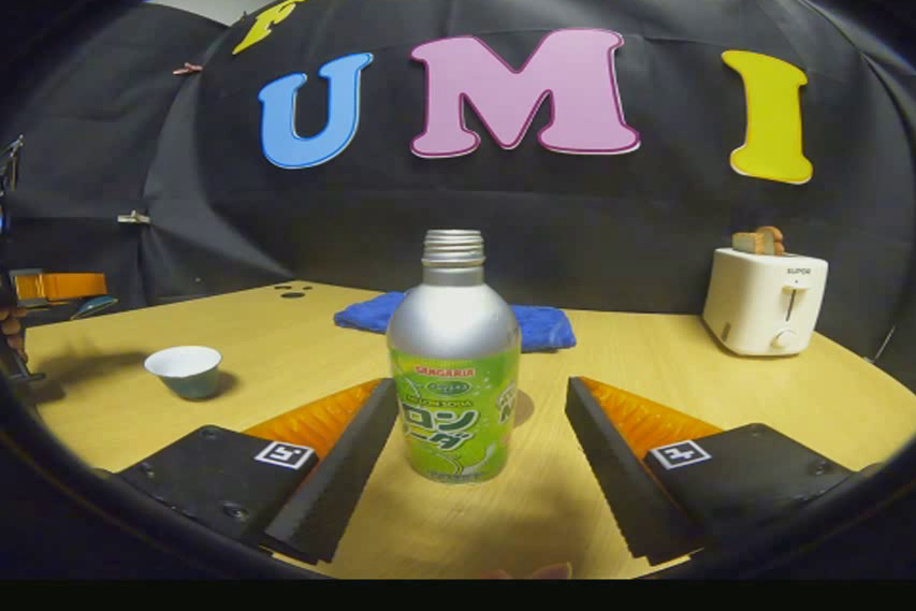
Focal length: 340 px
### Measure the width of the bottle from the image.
around 65 mm

